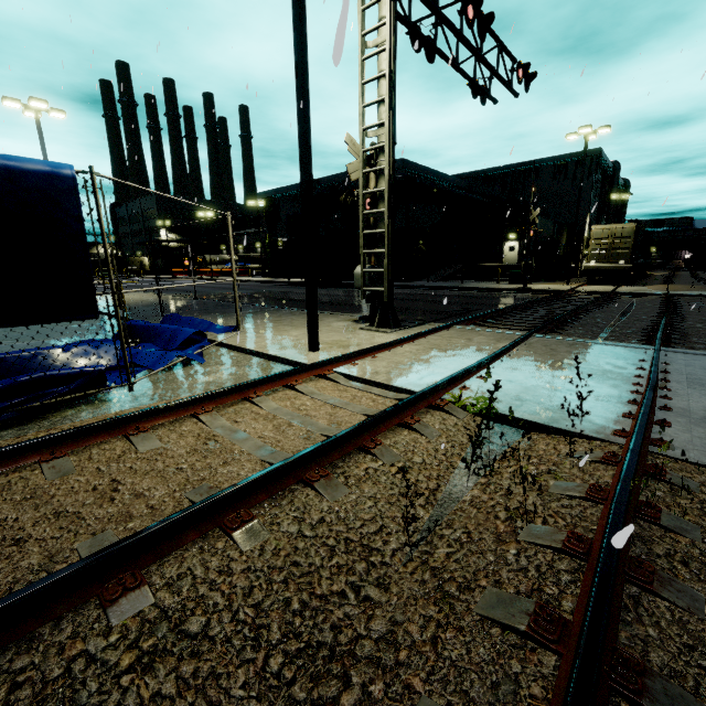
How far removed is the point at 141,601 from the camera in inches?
75.4

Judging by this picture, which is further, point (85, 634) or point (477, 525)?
point (477, 525)

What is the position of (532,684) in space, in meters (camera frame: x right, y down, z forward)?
(0.77, 1.43, 1.52)

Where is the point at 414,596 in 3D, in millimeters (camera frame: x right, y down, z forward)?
(355, 1409, 2045)

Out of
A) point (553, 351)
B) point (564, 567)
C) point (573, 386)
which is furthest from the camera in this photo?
point (553, 351)

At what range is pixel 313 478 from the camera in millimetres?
2941

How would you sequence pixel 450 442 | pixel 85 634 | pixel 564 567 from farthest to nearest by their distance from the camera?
pixel 450 442, pixel 564 567, pixel 85 634

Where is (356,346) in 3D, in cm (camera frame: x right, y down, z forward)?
(8, -13, 777)

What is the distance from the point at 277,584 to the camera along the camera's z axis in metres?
2.10

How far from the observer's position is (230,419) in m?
4.31

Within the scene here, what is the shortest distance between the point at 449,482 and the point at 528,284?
2775 centimetres

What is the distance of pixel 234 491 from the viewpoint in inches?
101

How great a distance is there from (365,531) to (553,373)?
181 inches

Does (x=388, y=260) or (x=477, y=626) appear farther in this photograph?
(x=388, y=260)

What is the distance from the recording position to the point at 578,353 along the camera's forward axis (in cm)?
694

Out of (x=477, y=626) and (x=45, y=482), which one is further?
(x=45, y=482)

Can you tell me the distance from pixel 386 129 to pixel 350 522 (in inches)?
329

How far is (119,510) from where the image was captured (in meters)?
2.69

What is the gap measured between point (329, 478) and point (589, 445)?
268cm

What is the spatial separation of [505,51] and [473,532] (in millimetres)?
15430

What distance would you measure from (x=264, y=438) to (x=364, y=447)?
1.14m

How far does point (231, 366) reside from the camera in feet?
22.7

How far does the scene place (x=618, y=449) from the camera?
135 inches
